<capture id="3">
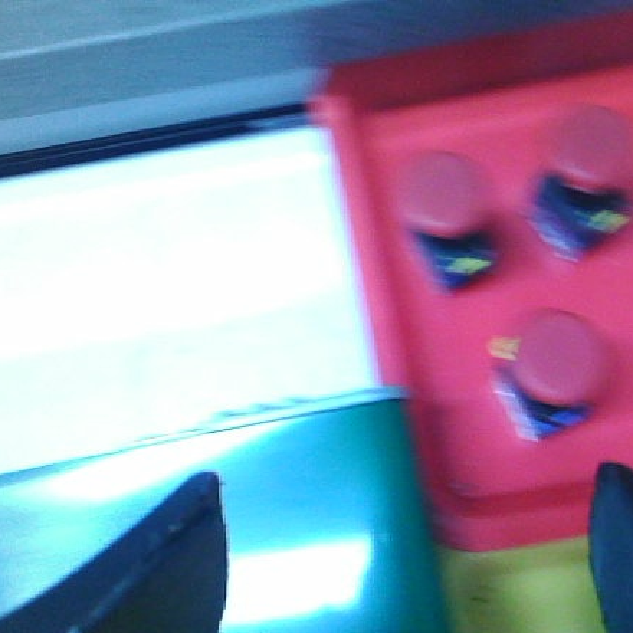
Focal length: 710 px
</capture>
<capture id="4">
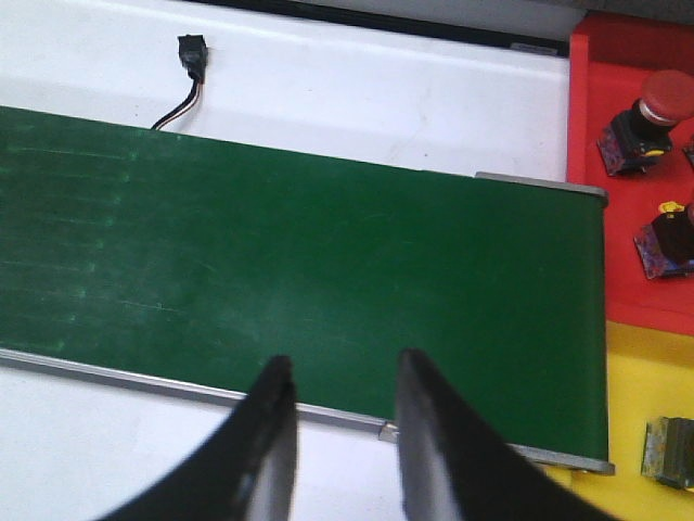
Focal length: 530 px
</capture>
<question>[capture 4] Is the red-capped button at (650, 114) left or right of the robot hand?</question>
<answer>right</answer>
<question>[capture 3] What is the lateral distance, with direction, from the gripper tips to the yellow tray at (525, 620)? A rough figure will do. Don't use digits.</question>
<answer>forty-nine millimetres right</answer>
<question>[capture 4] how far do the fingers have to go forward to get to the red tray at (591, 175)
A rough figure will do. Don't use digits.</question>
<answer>two hundred ninety-four millimetres</answer>
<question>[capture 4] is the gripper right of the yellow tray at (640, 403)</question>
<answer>no</answer>
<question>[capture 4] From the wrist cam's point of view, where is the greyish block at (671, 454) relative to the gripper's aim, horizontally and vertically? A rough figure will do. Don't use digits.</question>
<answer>one hundred seventy-five millimetres right, one hundred thirty-seven millimetres down</answer>
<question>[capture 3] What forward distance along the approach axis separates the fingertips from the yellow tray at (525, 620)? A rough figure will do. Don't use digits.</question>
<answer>one hundred fifty-two millimetres</answer>
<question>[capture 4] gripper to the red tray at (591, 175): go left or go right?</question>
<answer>right</answer>
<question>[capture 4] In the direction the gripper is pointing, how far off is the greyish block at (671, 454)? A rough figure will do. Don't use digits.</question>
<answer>one hundred thirty-nine millimetres</answer>
